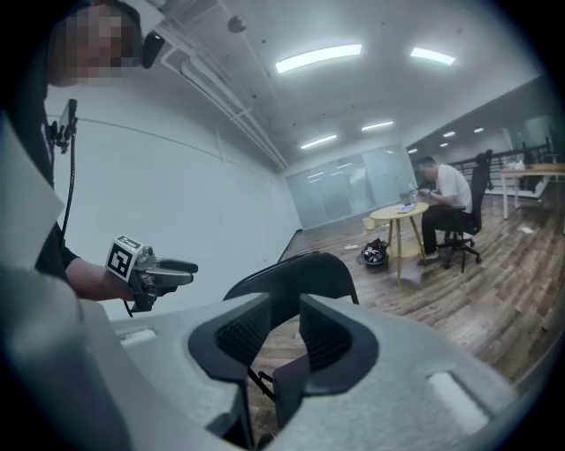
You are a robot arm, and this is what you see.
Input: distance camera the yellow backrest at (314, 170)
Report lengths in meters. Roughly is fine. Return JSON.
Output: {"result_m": null}
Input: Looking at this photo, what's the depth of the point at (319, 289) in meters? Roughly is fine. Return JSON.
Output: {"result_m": 0.4}
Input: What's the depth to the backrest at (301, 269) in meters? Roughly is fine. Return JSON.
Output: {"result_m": 0.4}
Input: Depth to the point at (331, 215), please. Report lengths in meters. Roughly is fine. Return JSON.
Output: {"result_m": 4.9}
